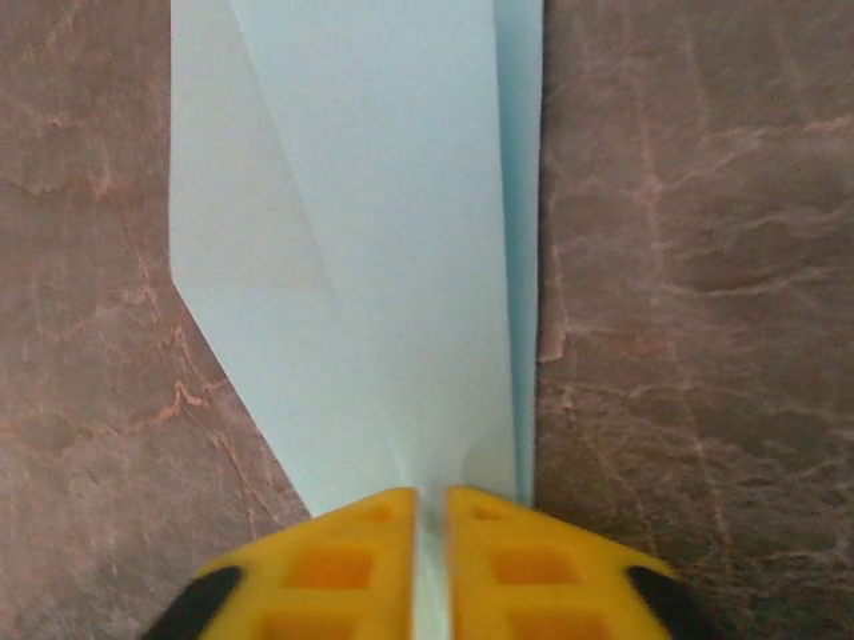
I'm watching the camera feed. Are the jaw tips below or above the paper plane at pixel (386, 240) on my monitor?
below
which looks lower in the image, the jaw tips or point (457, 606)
point (457, 606)
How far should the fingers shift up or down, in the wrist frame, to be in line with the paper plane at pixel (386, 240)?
4.3cm up
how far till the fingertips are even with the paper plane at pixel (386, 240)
about 2.3cm
